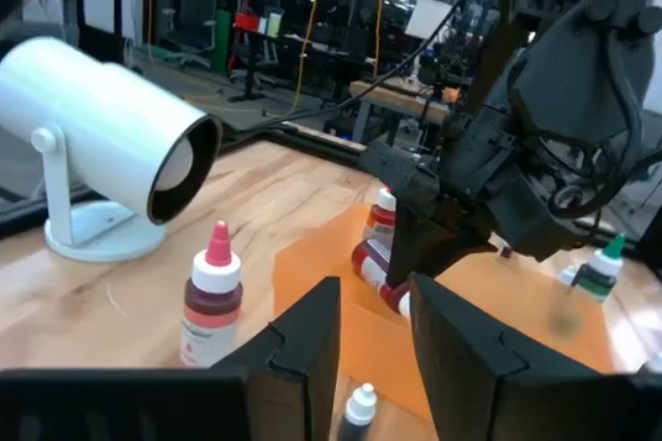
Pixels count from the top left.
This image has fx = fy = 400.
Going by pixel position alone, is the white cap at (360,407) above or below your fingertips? below
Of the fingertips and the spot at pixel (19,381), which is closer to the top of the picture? the fingertips
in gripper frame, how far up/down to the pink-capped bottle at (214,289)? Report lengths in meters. down by 0.058
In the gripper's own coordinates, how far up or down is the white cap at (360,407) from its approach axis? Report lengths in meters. down by 0.129
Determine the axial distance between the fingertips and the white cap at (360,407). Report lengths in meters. 0.092
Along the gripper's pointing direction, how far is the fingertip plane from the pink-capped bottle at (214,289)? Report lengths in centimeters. 10.8
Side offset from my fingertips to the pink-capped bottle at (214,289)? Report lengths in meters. left by 0.085
